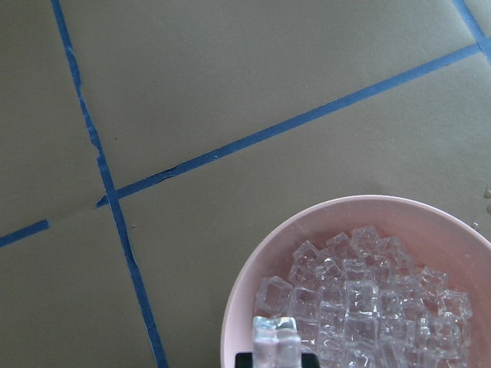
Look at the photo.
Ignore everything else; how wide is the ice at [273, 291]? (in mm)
26 millimeters
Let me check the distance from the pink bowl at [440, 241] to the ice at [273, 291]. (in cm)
13.2 centimeters
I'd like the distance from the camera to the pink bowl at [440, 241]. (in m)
0.259 meters
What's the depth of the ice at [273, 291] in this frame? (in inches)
11.4 inches
